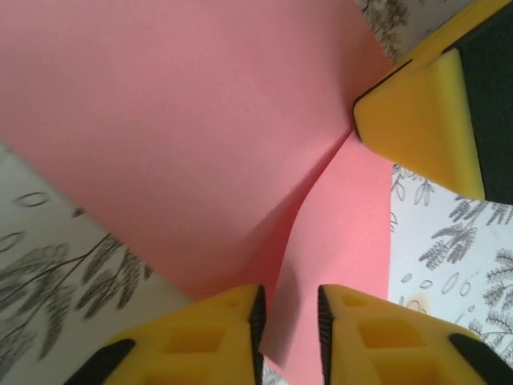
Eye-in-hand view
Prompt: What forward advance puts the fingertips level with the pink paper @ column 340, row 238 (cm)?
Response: Around 2.4 centimeters.

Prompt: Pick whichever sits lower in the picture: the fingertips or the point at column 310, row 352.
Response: The point at column 310, row 352.

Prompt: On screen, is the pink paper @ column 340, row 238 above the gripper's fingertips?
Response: Yes.

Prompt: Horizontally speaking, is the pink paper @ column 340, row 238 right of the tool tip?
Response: Yes.

